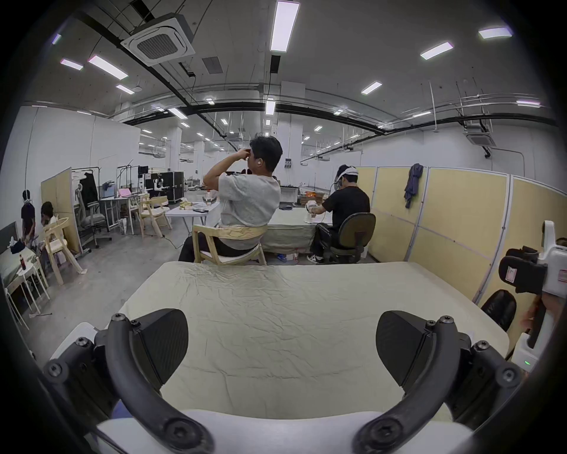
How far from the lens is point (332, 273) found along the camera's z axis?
3.295 ft

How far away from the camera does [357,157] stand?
306.0cm

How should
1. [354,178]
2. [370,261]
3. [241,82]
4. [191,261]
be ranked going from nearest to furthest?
[191,261] → [354,178] → [370,261] → [241,82]

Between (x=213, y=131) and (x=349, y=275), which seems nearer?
(x=349, y=275)

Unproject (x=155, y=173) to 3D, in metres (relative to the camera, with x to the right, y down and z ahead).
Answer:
(-4.716, -1.996, 4.788)

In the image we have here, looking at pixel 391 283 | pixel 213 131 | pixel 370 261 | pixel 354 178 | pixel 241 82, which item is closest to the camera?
pixel 391 283

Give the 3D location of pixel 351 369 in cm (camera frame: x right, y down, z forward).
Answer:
(22.1, 46.3, 39.0)

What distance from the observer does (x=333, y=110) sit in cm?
565.5

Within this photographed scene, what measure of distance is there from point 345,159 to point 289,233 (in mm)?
2371

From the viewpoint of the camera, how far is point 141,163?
211.61 inches

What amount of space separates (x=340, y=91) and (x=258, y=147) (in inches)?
290.39

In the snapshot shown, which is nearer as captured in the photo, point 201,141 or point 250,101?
point 250,101

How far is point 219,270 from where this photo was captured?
3.077ft

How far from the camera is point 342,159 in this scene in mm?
3360

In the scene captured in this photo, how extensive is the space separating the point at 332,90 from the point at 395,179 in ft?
20.73

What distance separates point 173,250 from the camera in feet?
6.85

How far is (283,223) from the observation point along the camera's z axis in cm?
203.7

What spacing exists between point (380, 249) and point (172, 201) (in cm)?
659.2

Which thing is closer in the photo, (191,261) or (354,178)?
(191,261)

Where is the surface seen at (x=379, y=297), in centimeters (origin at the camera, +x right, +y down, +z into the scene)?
(51.1, 37.1, 76.0)

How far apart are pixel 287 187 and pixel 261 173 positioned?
17.142ft

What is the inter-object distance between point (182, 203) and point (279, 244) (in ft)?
3.96

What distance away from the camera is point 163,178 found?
16.160ft
